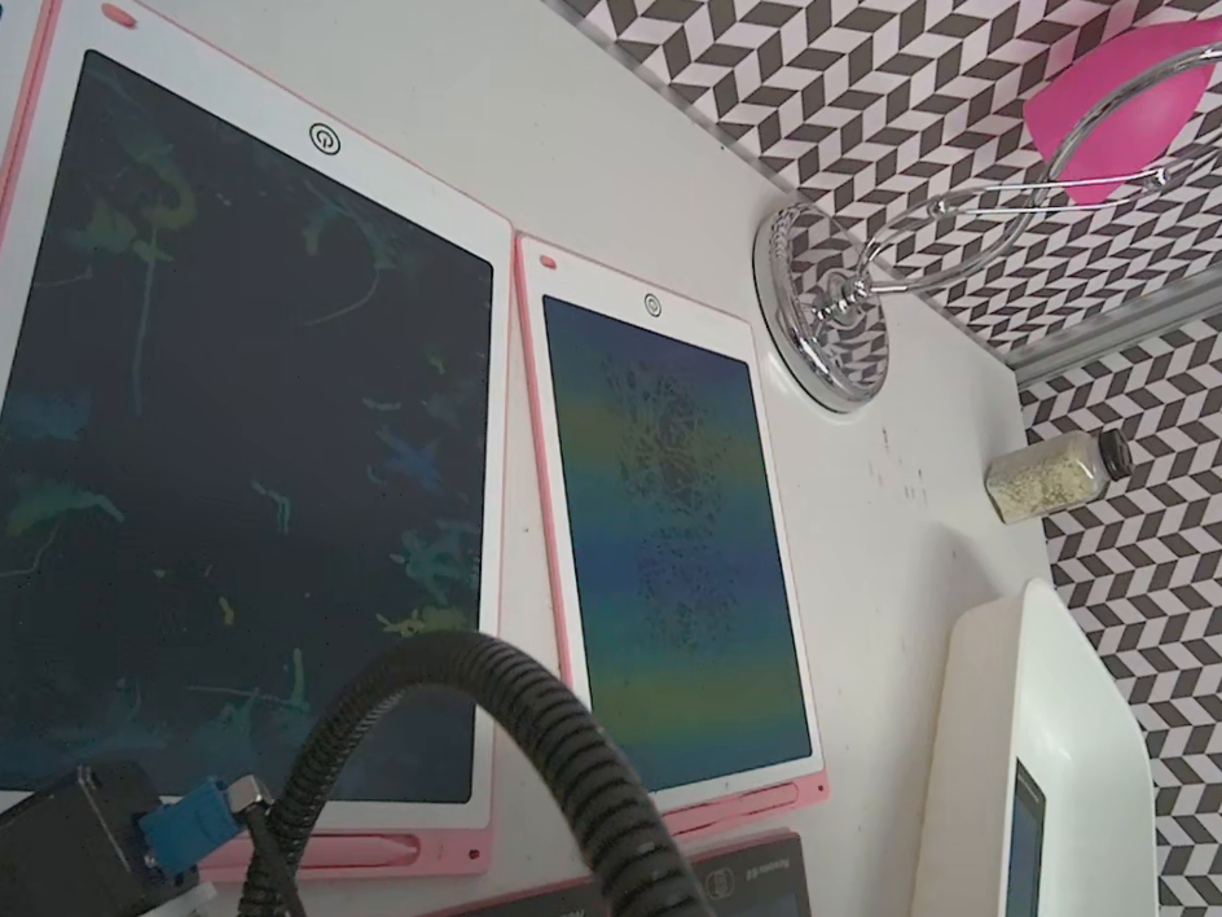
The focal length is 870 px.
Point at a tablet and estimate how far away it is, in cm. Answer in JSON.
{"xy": [645, 395], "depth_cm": 49.2}
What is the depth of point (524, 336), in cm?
43.3
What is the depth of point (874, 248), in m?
0.78
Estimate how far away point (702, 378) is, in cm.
53.5
